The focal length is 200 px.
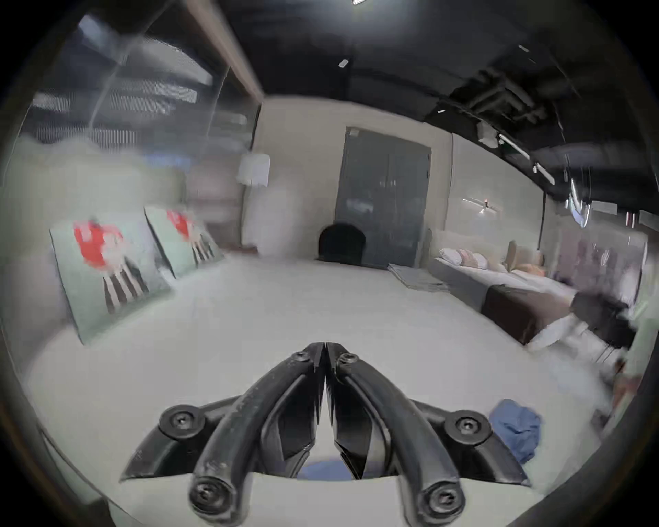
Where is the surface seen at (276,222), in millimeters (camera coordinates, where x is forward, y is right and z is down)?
(2661, -766, -583)

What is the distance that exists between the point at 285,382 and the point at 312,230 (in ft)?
9.003

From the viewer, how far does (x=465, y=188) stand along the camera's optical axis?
271.7 cm

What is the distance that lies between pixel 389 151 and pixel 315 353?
3.156 metres

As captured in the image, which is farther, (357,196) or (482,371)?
(357,196)

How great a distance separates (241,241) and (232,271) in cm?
193.3

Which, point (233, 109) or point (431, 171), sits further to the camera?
point (431, 171)

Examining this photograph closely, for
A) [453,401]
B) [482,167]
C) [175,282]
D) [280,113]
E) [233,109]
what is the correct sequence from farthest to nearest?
[482,167] → [280,113] → [233,109] → [175,282] → [453,401]

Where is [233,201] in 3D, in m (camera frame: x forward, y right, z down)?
(2.196, -1.219, -0.775)

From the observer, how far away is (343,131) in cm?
245.6

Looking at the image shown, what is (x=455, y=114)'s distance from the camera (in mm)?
2402

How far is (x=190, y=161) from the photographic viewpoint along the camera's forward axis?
1.218m

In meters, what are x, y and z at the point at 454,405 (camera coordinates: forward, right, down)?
(0.288, 0.266, 0.305)

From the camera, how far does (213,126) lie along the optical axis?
1.357 m

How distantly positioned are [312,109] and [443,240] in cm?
285.8

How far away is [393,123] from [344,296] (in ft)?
9.819

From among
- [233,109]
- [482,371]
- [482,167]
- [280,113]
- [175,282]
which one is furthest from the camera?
[482,167]

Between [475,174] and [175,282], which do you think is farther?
[475,174]

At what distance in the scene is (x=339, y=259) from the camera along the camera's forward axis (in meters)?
1.869

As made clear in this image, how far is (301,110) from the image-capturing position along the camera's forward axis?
233.2 cm

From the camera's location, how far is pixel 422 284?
105.6cm

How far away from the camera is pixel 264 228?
8.716 ft

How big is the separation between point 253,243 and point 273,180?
37.06 inches
